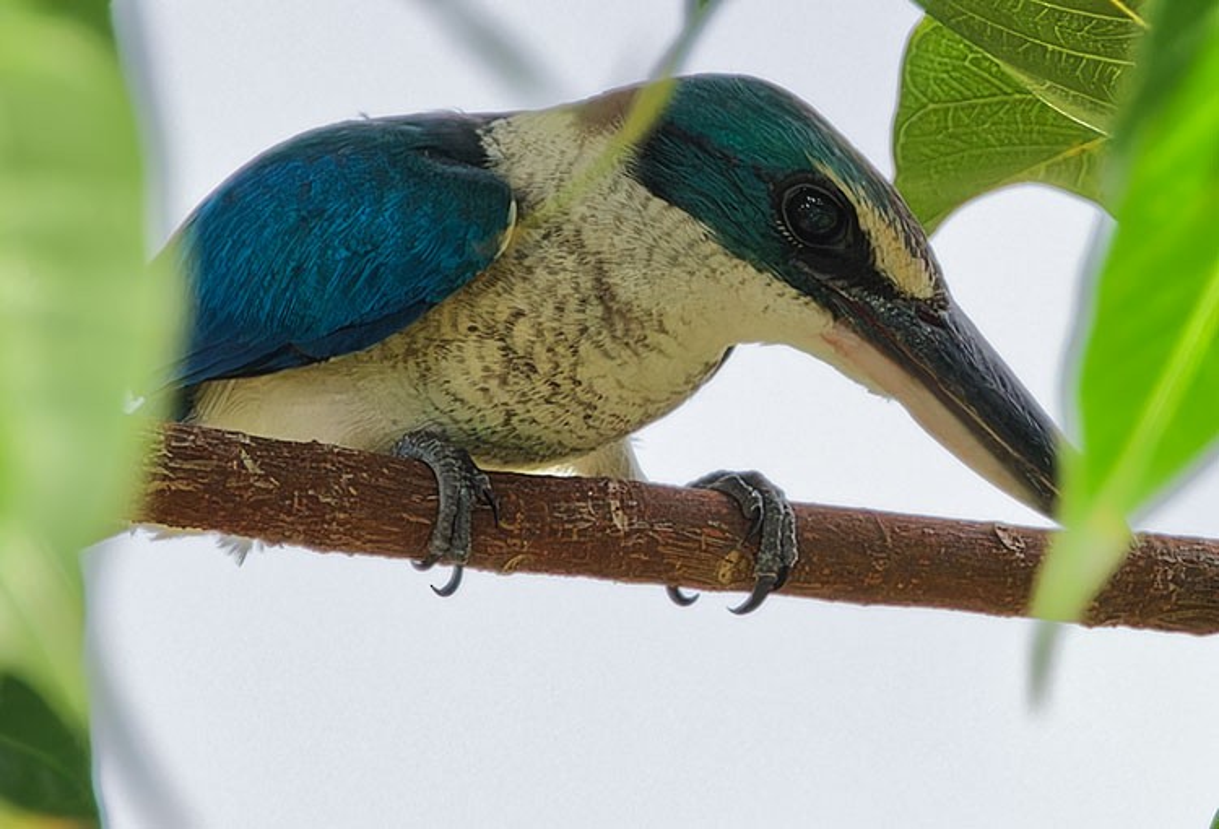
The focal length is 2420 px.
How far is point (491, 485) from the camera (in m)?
0.333
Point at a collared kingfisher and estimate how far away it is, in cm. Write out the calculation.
Location: (572, 296)
Edges: (169, 257), (969, 322)
Size in the image = sqrt((969 - 169)^2 + (322 - 257)^2) = 803 px
Actual size: about 12.0 cm
Distance from the camera = focal length * actual size / size in the image = 2420 * 12.0 / 803 = 36.2 cm
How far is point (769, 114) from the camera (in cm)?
36.4
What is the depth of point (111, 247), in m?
0.152
